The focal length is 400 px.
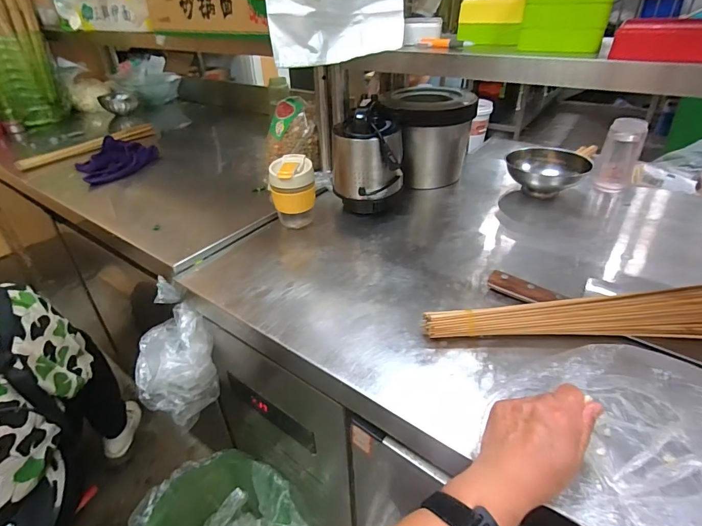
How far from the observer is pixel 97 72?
6.210ft

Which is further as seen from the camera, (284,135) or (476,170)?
(476,170)

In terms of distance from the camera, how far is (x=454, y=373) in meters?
0.470

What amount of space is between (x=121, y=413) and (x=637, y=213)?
1452mm

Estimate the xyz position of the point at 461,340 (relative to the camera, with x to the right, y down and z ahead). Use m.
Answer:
(0.140, 0.097, 0.507)

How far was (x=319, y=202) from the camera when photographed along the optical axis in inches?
37.24

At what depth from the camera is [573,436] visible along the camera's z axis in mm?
345

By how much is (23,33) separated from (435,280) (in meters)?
1.891

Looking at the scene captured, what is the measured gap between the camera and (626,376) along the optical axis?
1.268 ft

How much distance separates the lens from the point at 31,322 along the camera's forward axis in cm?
67.6

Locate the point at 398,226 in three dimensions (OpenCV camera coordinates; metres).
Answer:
(0.102, -0.078, 0.842)

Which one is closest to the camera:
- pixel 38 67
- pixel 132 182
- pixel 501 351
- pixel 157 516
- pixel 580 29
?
pixel 501 351

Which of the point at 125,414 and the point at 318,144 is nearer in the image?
the point at 318,144

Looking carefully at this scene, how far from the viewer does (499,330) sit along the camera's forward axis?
50.3 cm

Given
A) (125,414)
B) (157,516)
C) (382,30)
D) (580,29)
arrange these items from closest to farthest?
(580,29) → (382,30) → (157,516) → (125,414)

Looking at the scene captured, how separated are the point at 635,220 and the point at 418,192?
0.479 meters

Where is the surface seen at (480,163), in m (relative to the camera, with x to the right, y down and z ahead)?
(0.347, -0.268, 1.060)

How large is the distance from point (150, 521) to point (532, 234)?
0.916m

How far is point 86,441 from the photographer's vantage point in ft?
3.592

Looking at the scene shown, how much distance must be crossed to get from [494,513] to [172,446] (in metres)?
1.162

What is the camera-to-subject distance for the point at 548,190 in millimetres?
836

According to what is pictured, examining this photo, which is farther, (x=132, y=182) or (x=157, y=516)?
(x=132, y=182)

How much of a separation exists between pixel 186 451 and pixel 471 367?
42.28 inches
